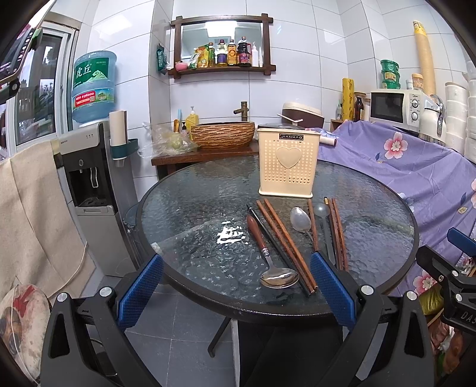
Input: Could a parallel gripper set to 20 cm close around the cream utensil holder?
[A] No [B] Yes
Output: B
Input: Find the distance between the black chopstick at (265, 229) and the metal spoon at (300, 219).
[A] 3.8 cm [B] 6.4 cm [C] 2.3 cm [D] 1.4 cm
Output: B
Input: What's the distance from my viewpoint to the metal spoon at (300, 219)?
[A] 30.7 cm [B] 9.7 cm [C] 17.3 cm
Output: A
